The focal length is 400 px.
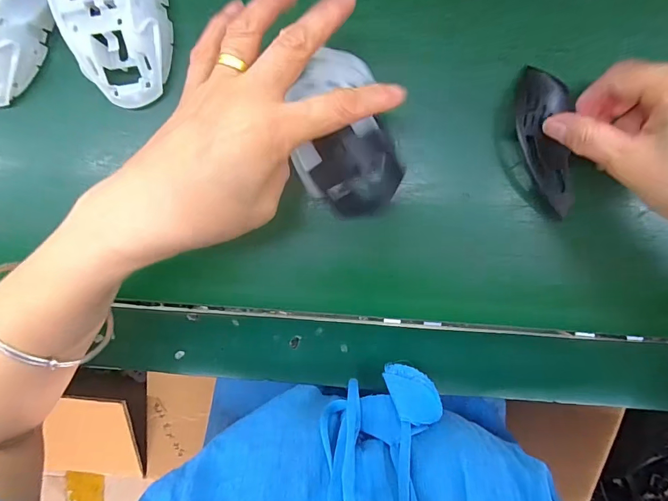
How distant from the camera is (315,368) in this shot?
0.959 ft

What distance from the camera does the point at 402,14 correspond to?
268mm

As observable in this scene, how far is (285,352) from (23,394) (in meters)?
0.15

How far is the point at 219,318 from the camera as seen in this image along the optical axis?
0.29 meters

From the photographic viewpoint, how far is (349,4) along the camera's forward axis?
0.21m

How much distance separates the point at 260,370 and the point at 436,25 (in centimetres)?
27.6

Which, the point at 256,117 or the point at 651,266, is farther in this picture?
the point at 651,266

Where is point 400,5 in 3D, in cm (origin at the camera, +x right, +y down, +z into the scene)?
(4.5, -16.6, 26.7)

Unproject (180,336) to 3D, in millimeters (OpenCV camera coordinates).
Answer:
(-114, 64, 294)

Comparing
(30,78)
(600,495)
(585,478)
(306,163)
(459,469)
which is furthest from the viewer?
(600,495)

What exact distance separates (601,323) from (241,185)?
0.28m

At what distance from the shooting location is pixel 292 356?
293 mm

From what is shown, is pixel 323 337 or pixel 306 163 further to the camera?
pixel 323 337

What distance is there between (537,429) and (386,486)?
0.33 metres

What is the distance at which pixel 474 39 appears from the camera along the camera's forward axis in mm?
271

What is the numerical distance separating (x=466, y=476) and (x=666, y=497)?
65.9 centimetres

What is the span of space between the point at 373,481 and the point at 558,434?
1.121ft

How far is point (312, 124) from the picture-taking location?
189 mm

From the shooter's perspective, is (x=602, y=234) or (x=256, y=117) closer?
(x=256, y=117)

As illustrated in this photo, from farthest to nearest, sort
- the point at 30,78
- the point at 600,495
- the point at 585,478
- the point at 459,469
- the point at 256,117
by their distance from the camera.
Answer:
the point at 600,495
the point at 585,478
the point at 30,78
the point at 459,469
the point at 256,117

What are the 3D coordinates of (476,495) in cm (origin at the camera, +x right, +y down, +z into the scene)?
(7.1, 12.2, 19.7)

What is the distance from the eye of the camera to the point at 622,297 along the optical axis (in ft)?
0.96

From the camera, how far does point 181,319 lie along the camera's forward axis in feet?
0.96
